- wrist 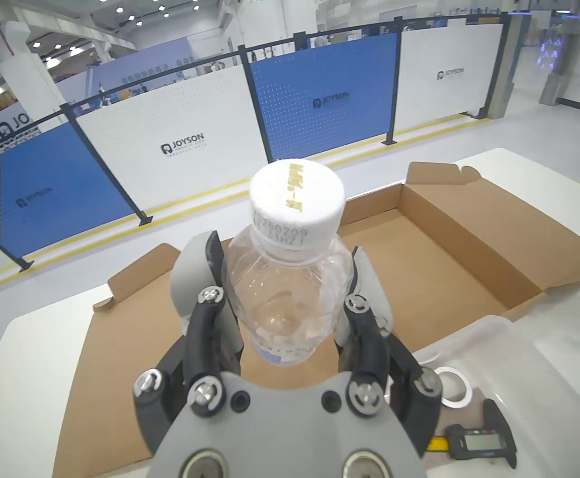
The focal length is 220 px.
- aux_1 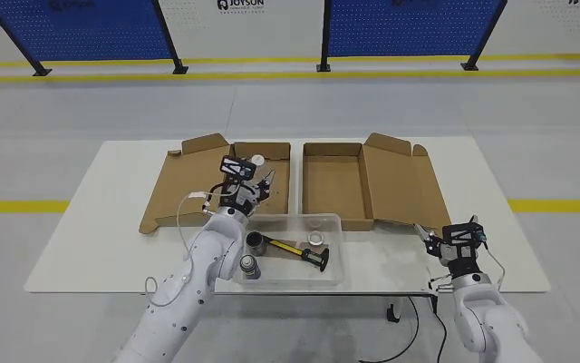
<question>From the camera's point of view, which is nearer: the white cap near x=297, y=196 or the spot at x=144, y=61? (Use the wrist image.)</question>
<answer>Closer: the white cap near x=297, y=196</answer>
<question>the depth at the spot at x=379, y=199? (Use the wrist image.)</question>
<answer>The depth is 0.49 m.</answer>
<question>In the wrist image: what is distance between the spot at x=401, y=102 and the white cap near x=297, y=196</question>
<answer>Close to 2.98 m.</answer>
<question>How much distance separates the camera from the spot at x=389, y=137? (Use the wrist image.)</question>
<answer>About 2.51 m.</answer>
